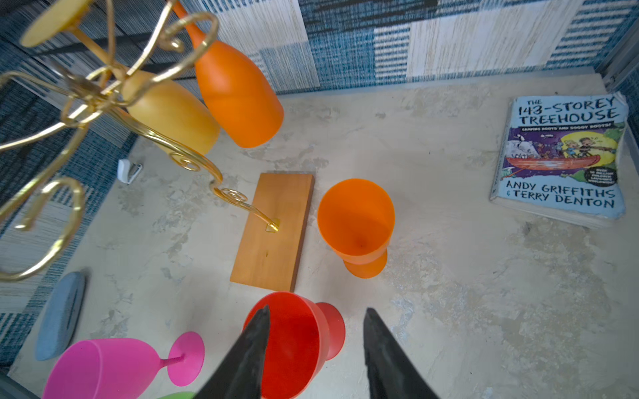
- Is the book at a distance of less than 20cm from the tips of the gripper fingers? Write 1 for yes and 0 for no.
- 0
